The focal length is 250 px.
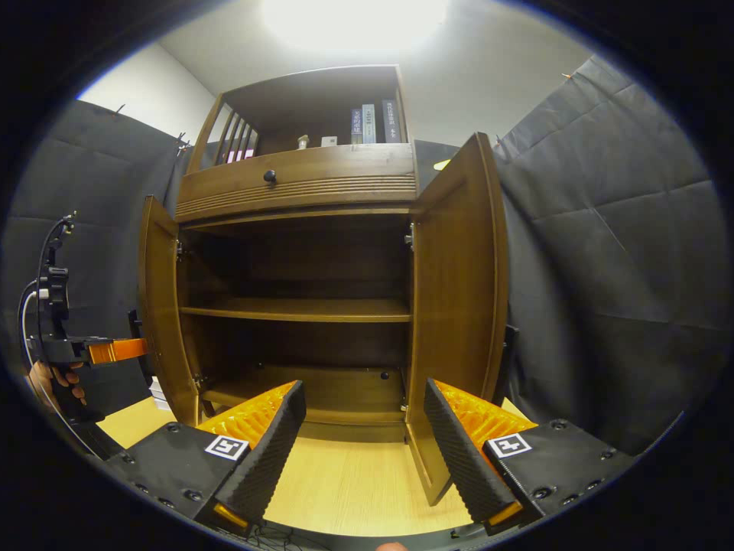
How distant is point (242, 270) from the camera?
0.790m

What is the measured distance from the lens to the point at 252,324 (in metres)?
0.839

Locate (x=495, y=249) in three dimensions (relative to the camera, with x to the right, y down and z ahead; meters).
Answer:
(0.091, -0.022, 0.157)

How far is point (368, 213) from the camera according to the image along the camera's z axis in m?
0.437

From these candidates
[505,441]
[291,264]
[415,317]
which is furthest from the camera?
[291,264]

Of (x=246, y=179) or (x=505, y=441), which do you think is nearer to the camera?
(x=505, y=441)

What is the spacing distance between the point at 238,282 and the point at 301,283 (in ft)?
0.729

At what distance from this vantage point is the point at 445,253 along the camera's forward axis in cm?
27.3

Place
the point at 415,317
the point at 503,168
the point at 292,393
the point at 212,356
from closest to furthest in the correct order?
the point at 292,393 → the point at 415,317 → the point at 212,356 → the point at 503,168

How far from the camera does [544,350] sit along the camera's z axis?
775mm

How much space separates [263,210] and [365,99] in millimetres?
588

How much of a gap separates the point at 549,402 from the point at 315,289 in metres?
1.052

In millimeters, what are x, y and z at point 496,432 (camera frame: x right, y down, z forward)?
(54, 73, 72)

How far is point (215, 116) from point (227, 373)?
3.051 feet

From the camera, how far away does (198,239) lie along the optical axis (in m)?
0.536

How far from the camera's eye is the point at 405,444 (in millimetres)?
465

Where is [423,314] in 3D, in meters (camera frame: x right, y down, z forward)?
(0.092, 0.071, 0.390)

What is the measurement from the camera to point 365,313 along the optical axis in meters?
0.483

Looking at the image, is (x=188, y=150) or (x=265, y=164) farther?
(x=188, y=150)

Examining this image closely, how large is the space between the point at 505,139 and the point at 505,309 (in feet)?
4.671

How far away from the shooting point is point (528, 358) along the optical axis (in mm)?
861

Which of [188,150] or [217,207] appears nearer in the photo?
[217,207]

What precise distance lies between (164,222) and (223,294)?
33.8 cm
